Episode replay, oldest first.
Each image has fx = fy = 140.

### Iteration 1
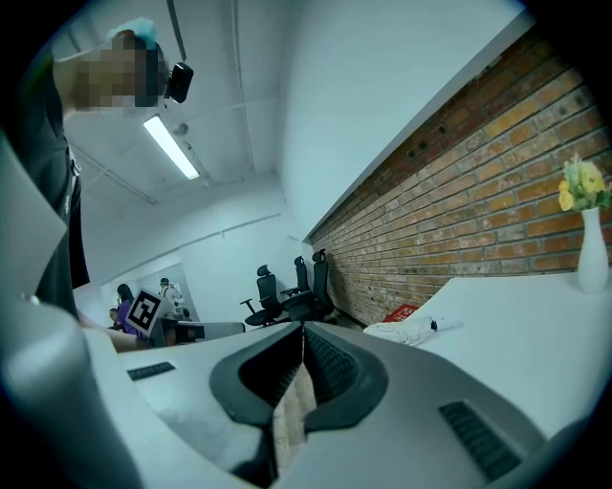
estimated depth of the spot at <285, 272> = 2.6 metres.

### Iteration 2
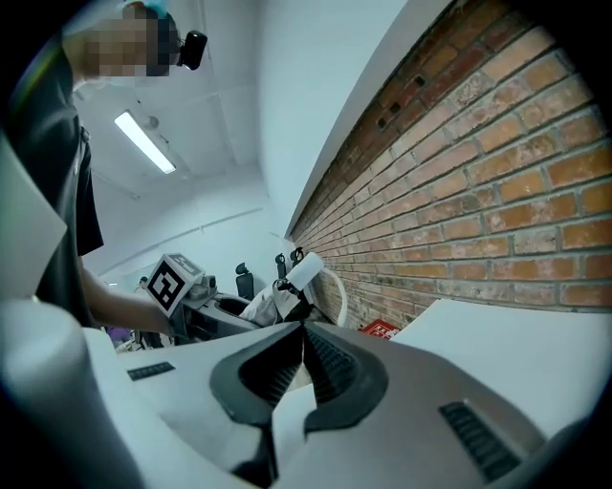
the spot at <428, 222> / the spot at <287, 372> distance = 0.5 metres.
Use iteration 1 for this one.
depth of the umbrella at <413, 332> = 0.3 metres.
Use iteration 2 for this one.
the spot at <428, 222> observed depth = 0.4 metres.
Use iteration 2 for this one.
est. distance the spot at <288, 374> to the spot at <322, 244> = 1.2 metres.
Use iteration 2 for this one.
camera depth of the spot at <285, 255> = 2.5 metres.
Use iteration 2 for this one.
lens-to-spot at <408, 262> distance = 0.5 metres.
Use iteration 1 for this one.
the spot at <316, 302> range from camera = 1.9 metres.
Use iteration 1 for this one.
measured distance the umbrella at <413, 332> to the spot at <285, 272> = 2.4 metres.
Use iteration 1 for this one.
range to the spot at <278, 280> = 2.6 metres.
